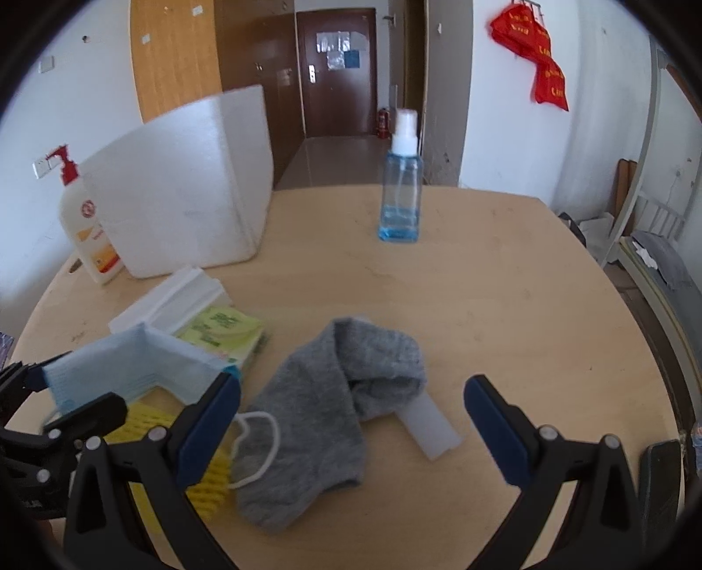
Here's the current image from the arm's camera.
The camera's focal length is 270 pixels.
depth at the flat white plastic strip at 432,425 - 0.138 m
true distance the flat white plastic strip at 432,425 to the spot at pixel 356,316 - 0.097 m
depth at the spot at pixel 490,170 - 1.245 m
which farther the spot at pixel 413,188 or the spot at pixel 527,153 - The spot at pixel 527,153
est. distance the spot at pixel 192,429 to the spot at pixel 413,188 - 0.233 m
